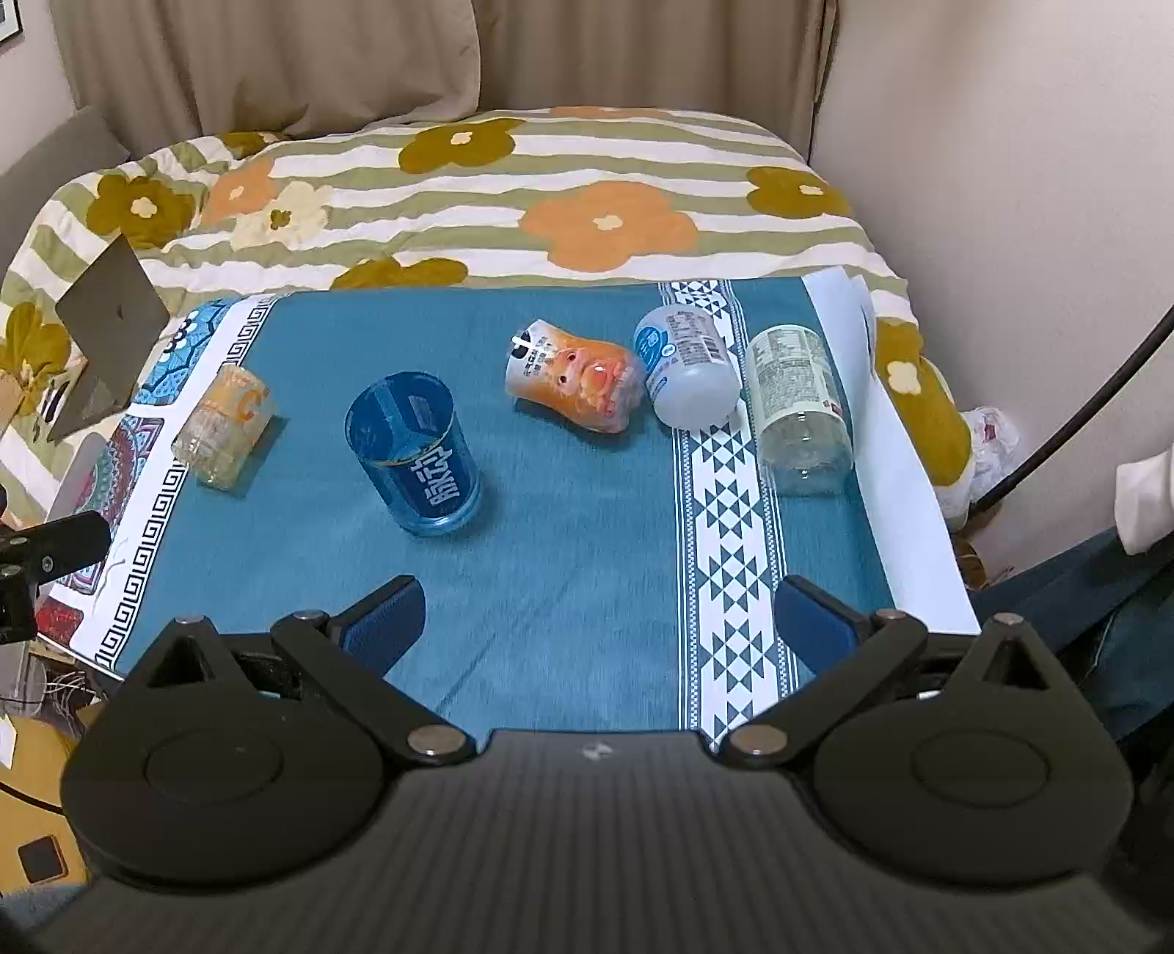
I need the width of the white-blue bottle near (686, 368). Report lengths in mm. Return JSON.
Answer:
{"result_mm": 60}
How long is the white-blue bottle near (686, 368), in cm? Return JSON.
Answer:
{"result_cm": 9.5}
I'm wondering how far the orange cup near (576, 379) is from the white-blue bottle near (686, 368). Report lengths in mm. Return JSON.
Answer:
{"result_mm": 72}
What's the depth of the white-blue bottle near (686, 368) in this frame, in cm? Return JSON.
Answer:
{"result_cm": 35.0}
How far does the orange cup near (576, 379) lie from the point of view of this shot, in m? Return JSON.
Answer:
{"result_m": 0.351}
